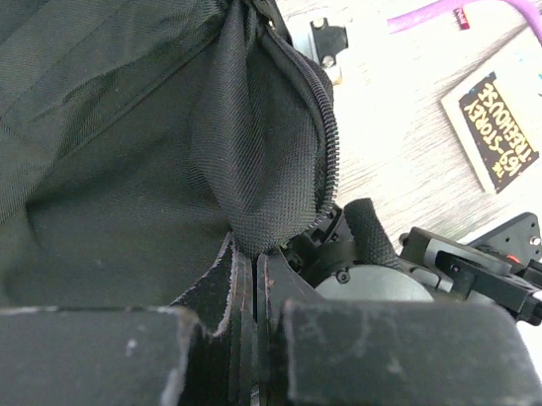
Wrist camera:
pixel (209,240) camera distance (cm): 22
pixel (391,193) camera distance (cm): 41
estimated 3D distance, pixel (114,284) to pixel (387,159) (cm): 29
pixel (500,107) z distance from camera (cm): 40
